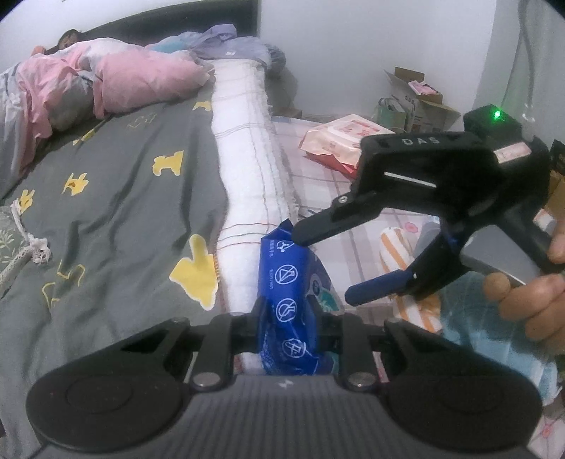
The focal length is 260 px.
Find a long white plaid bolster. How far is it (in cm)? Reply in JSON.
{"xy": [247, 184], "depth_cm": 28.8}
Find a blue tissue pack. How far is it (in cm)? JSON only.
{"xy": [290, 300], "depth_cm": 15.3}
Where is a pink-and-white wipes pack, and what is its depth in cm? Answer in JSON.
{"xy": [338, 141], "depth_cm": 41.5}
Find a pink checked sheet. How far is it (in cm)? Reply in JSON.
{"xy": [317, 184], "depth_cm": 40.7}
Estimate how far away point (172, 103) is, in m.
0.582
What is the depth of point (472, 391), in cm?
4.4
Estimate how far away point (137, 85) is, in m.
0.529
